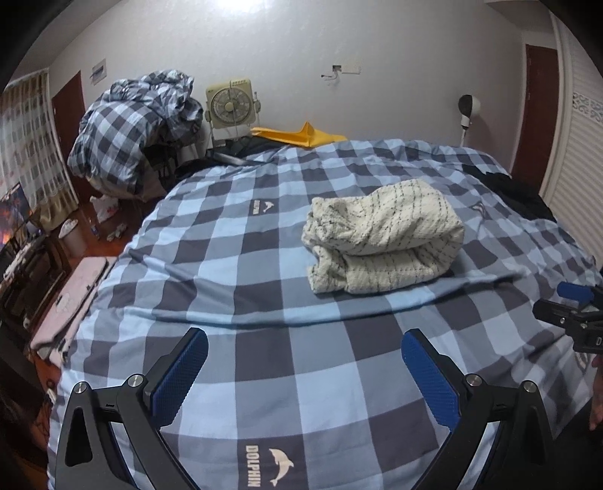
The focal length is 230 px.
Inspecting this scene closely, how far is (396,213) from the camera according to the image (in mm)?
320

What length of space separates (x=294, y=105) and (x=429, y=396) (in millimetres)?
1968

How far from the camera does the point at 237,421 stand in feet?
0.702

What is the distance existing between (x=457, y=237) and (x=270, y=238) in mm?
342

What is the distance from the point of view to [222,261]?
0.412 metres

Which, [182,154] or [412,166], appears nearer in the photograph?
[412,166]

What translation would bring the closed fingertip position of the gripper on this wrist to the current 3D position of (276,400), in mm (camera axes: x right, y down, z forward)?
(-34, 125, 104)

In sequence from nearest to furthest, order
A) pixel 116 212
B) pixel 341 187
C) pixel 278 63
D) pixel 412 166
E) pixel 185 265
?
1. pixel 185 265
2. pixel 341 187
3. pixel 412 166
4. pixel 278 63
5. pixel 116 212

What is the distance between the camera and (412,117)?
62.69 inches

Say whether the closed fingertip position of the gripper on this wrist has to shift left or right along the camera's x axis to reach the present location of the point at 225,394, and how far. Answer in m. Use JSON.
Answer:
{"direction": "left", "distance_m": 0.097}

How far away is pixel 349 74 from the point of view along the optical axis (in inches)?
54.53

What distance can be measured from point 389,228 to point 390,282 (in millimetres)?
80

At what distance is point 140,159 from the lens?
92.2cm

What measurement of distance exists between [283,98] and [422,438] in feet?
6.596

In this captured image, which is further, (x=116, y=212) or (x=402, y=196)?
(x=116, y=212)

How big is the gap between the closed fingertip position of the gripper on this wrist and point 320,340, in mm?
171

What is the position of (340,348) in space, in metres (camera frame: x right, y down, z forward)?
(0.044, 0.107, 0.276)

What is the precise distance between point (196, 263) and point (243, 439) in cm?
32.1

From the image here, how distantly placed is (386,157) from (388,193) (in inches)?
19.56

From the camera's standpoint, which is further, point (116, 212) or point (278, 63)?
point (116, 212)

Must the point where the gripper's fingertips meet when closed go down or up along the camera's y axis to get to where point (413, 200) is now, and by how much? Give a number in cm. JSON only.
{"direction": "up", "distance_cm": 13.2}

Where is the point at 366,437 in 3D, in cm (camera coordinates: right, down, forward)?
(6.5, 18.8, 19.2)

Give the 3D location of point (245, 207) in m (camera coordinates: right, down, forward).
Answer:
(-0.148, -0.135, 0.555)

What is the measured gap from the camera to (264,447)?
0.192m

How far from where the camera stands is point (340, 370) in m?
0.253

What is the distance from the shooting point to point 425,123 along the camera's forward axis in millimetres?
1615

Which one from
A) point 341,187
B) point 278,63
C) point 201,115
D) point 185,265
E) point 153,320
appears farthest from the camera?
point 278,63
